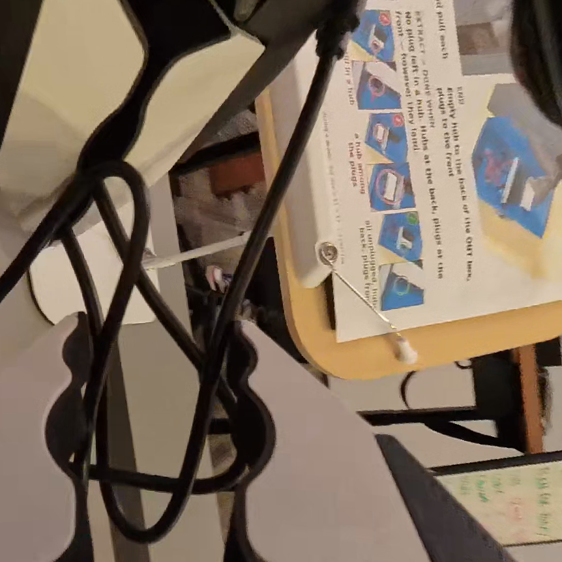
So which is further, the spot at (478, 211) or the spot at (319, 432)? The spot at (478, 211)
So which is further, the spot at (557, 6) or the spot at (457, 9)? The spot at (457, 9)
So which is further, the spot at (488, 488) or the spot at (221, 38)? The spot at (488, 488)
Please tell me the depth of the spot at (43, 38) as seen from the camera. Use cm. 10.2 cm
